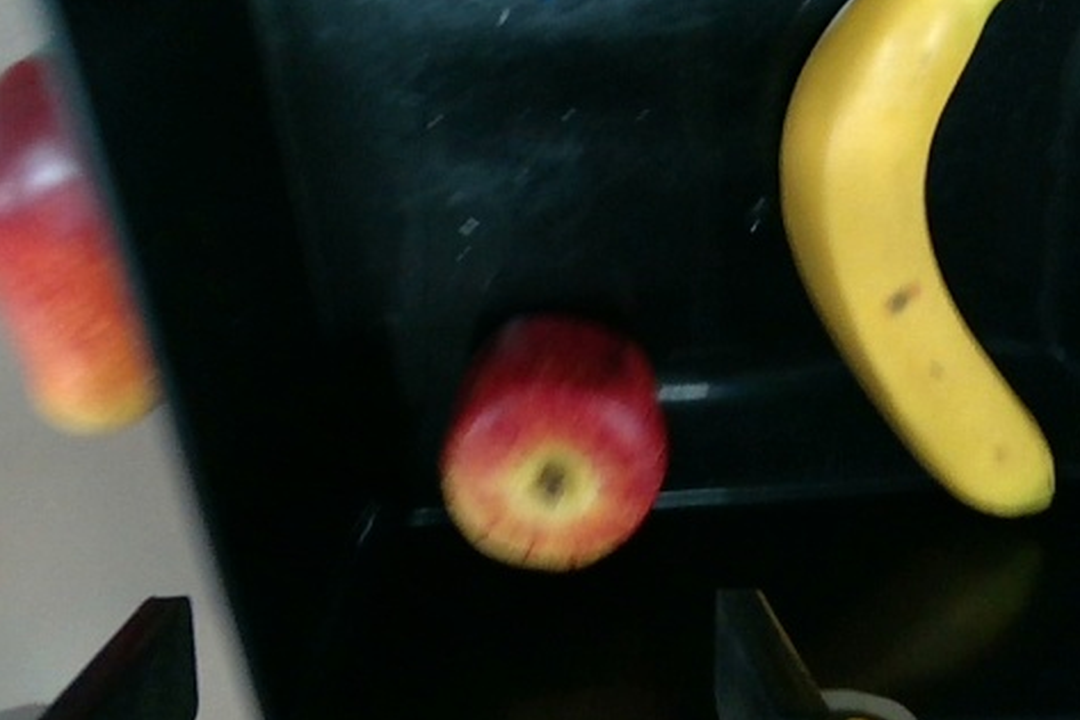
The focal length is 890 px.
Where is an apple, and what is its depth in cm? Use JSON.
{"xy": [555, 442], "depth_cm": 25.3}
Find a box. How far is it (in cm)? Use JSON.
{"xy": [170, 360], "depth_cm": 21.2}
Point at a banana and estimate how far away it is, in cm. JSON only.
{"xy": [907, 211], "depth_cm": 24.8}
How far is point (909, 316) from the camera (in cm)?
25.7
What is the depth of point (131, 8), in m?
0.202
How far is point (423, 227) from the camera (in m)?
0.290
